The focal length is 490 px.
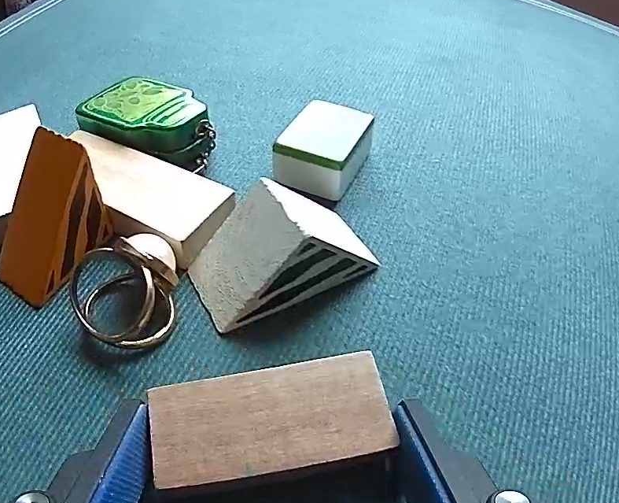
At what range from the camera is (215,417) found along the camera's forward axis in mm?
111

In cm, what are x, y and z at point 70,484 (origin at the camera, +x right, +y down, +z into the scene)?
(-4.5, 4.4, 7.6)

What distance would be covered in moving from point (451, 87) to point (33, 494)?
0.884 ft

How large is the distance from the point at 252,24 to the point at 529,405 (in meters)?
0.30

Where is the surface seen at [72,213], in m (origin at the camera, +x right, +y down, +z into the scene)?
(-0.079, -0.014, 0.149)

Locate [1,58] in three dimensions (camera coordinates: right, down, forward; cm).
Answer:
(-24.4, -16.1, 31.2)

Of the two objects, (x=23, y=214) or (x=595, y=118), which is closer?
(x=23, y=214)

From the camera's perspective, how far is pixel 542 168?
0.21 m

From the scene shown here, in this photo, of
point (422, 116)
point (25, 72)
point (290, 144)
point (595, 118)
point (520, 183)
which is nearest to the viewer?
point (290, 144)

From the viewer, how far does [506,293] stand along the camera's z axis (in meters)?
0.16

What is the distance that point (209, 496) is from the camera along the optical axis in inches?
4.43

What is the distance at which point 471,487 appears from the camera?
0.08 metres

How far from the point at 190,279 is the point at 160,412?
5.8cm

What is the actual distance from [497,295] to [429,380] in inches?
1.73

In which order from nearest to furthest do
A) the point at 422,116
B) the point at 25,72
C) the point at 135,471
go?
the point at 135,471, the point at 422,116, the point at 25,72

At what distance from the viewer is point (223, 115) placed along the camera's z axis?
230 mm

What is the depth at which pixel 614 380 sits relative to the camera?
5.42 inches

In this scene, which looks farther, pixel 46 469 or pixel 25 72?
pixel 25 72

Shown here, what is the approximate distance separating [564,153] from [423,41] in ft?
0.44

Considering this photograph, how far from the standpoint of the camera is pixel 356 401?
116 mm

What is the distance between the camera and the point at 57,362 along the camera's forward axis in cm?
13.6

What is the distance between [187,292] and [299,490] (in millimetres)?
74

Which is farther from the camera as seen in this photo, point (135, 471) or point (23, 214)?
point (23, 214)
